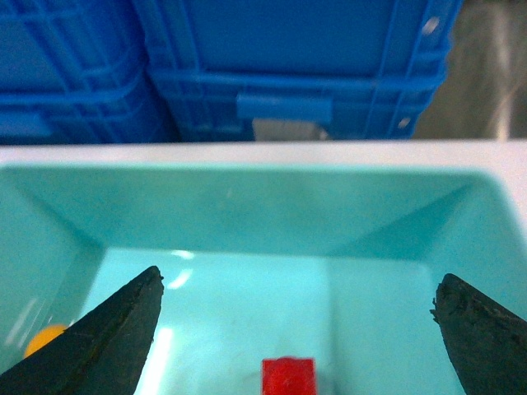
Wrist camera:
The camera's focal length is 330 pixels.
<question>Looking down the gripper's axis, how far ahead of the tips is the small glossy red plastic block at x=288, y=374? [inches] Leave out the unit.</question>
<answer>1.5</answer>
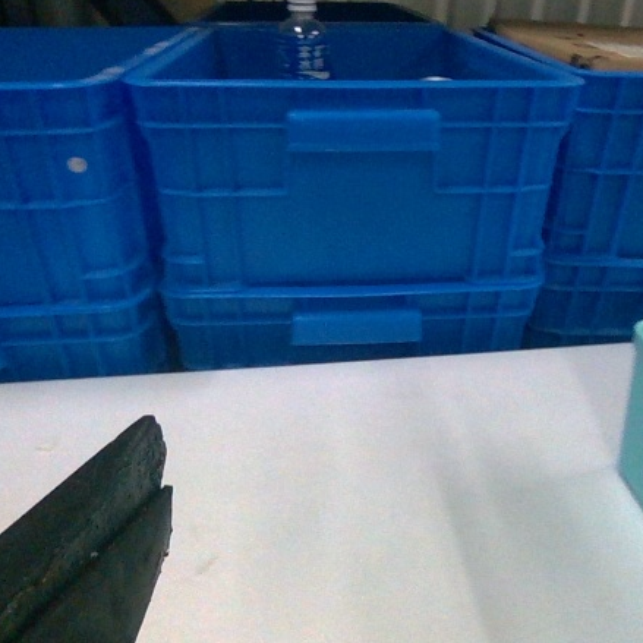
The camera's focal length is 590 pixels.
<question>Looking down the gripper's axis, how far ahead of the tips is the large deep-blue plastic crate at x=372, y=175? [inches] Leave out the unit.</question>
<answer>13.7</answer>
